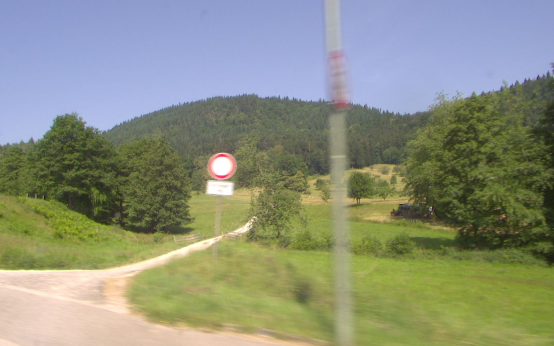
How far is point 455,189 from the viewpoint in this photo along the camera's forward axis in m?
36.6

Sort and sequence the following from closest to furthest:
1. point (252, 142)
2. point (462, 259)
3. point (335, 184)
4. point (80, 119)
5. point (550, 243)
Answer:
point (335, 184) < point (550, 243) < point (462, 259) < point (252, 142) < point (80, 119)

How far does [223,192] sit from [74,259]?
8.54 m

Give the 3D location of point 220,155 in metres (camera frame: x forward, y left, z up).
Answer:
(9.09, 1.32, 0.38)

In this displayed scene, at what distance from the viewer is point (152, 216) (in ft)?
244

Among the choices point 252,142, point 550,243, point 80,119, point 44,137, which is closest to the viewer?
point 550,243

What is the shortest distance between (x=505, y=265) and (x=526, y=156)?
9098 mm

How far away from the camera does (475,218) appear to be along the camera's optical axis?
1420 inches

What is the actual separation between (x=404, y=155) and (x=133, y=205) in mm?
50840

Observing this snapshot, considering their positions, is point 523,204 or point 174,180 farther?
point 174,180

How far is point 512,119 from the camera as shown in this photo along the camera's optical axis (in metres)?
36.5

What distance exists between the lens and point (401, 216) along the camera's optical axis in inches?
3126

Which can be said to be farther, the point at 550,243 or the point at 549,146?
the point at 549,146

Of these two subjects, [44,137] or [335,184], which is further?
[44,137]

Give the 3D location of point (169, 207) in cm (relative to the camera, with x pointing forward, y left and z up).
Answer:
(7140, 1997, -615)

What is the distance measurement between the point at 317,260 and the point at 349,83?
3141 cm

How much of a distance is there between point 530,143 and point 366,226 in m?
33.2

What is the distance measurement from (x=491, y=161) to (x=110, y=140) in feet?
204

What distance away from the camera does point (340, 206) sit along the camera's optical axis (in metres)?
3.88

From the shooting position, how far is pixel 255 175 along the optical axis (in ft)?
167

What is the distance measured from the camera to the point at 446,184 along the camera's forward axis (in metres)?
36.7

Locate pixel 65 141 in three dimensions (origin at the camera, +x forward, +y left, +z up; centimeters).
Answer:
(6316, 3534, 506)

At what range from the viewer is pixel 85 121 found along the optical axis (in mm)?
70308
